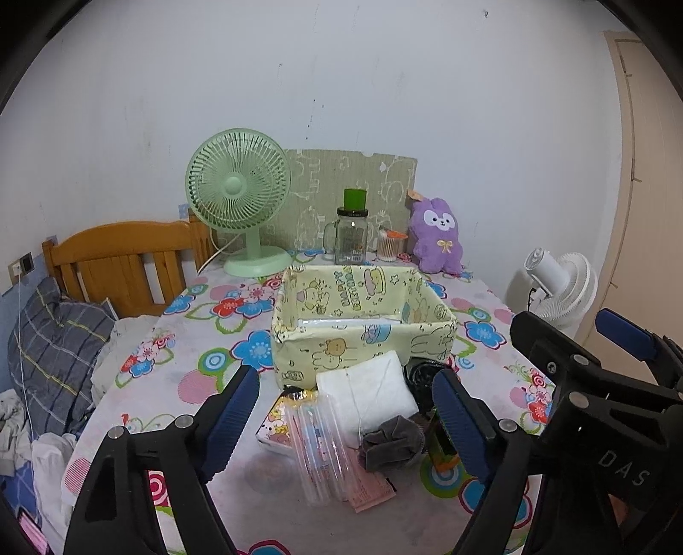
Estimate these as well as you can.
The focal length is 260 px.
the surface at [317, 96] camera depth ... 20.9 inches
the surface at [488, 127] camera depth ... 22.8 inches
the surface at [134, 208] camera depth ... 23.6 inches
